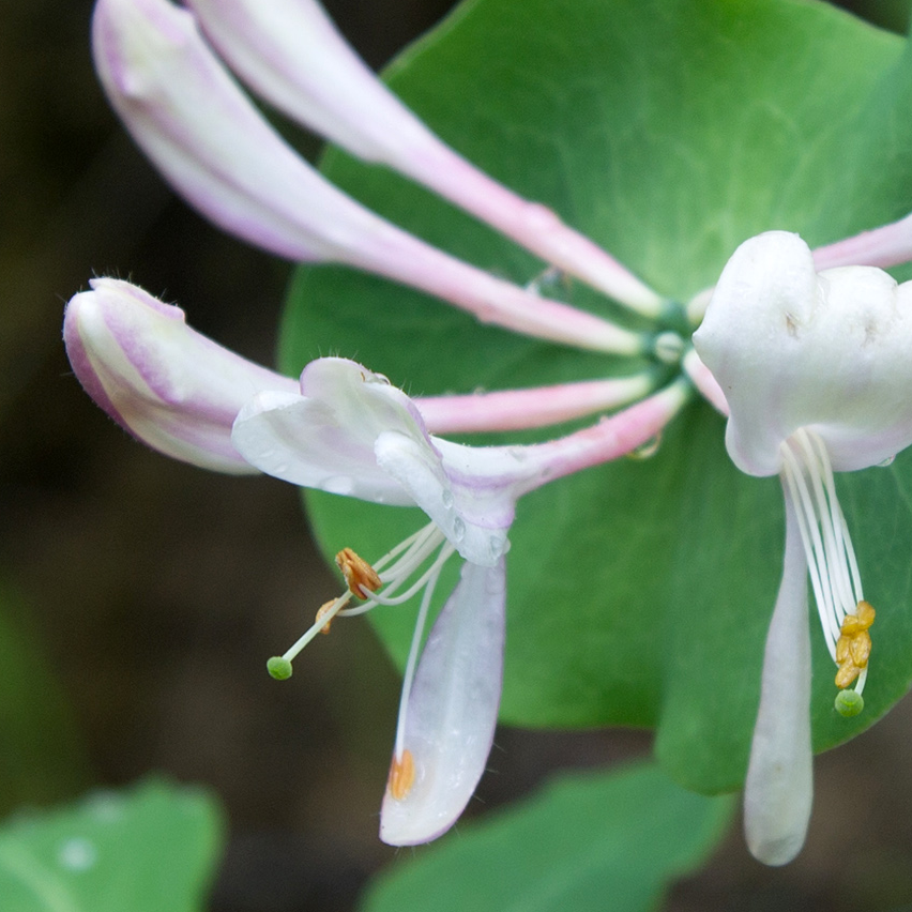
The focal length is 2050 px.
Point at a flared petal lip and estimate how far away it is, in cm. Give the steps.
Location: (450, 710)
Edges: (413, 845), (498, 563)
Span in pixels = sqrt((498 - 413)^2 + (845 - 563)^2) = 295 px
Actual span ≈ 1.6 cm
Distance = focal length * actual span / span in pixels = 2050 * 1.6 / 295 = 11.1 cm
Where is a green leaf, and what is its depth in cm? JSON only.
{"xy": [671, 196], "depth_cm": 13.5}
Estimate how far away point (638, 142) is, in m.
0.137
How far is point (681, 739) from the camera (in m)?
0.122
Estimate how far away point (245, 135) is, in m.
0.125
